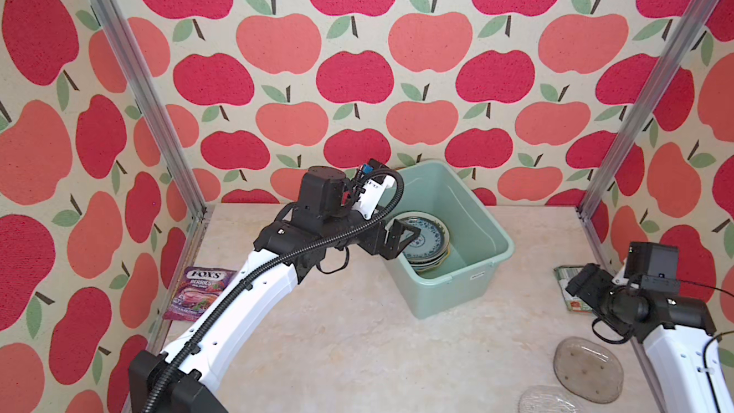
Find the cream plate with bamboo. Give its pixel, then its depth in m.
(440, 261), 1.073 m
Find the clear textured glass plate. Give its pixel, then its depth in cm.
(532, 411), 85.4 cm
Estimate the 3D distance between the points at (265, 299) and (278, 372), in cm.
46.7
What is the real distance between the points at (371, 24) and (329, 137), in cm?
30.8
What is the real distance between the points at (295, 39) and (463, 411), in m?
0.89
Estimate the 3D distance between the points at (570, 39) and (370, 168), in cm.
62.1
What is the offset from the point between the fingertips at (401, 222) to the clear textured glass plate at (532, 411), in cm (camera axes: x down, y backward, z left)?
39.0, -10.3, -28.4
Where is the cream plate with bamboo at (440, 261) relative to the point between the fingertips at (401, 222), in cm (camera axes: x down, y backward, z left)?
8.4, -32.2, -12.8
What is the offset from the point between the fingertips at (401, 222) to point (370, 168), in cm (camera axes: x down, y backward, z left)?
-8.0, 10.8, 5.6
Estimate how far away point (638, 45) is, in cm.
90.5
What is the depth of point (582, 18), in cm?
87.1
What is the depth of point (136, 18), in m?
0.86
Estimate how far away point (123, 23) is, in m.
0.86
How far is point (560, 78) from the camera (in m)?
0.97
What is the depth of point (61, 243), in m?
0.72
